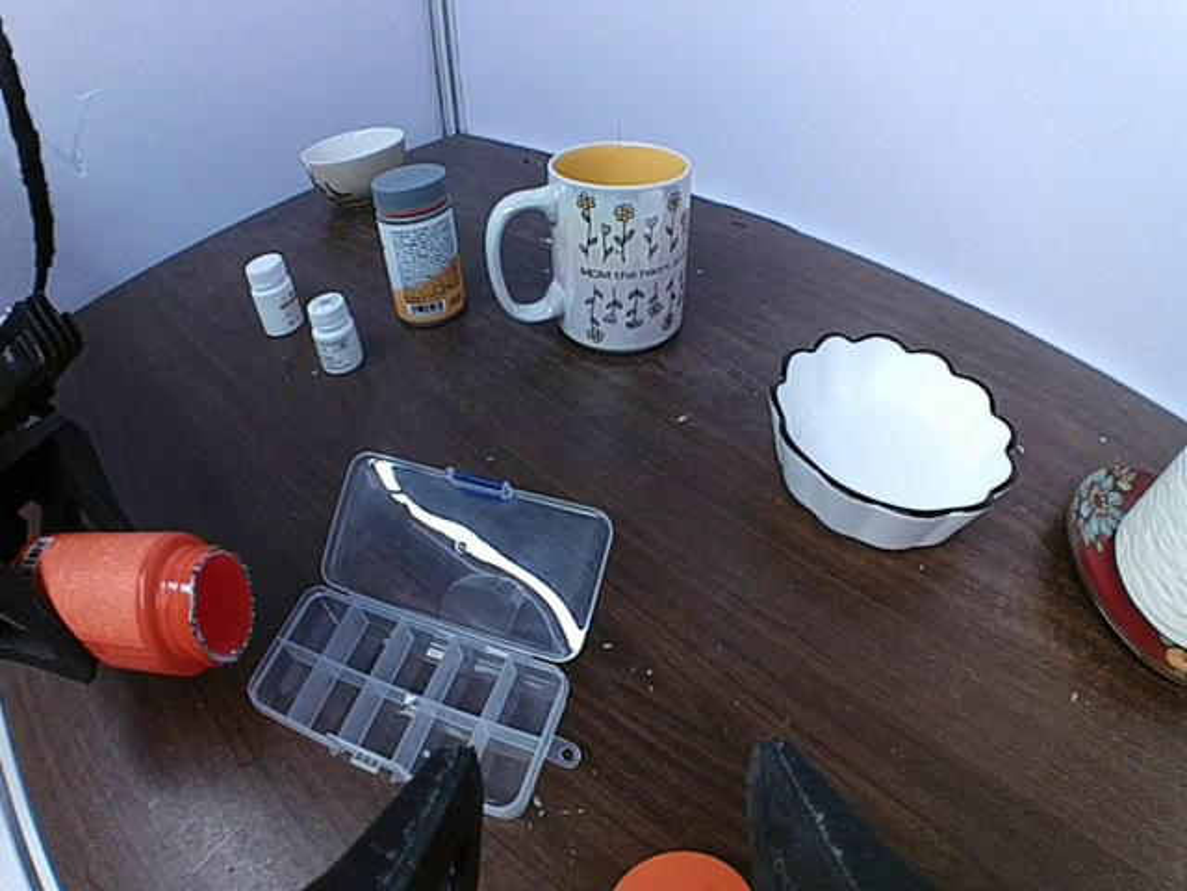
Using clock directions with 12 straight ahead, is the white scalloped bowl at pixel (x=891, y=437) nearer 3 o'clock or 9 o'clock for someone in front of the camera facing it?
9 o'clock
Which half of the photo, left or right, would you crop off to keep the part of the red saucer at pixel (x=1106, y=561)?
left
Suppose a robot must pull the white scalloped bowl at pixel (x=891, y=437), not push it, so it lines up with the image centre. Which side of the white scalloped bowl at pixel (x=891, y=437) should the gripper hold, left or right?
left
